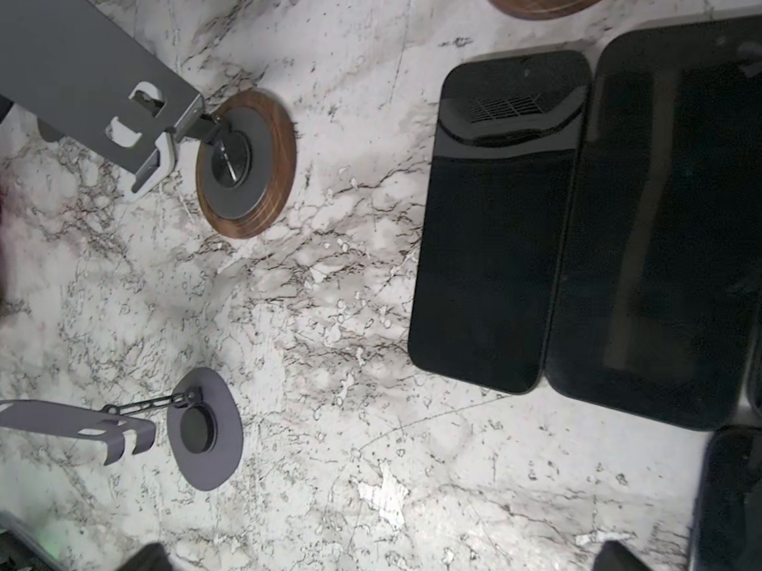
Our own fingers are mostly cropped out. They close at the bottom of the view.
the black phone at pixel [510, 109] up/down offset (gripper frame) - 7.5 cm up
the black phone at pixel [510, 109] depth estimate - 20.9 cm
